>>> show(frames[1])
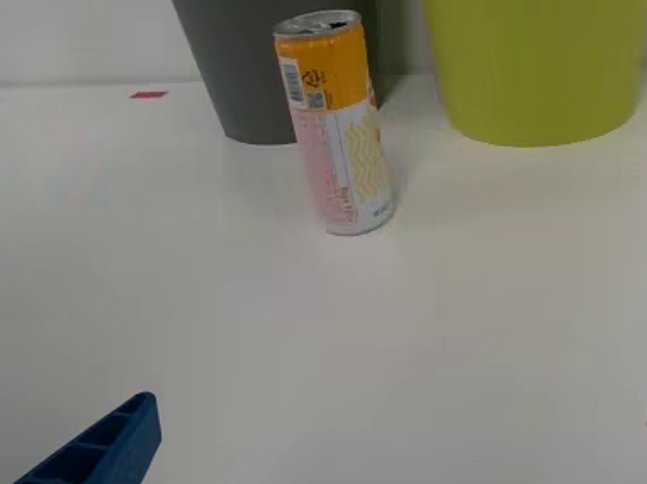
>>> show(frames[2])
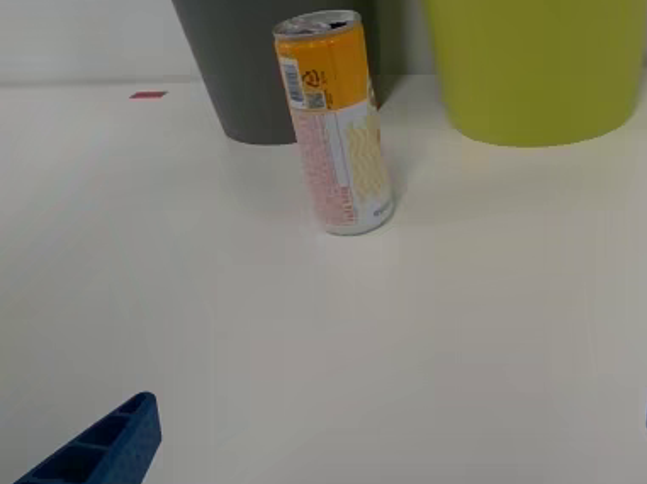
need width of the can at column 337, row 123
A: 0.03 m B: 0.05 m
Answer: B
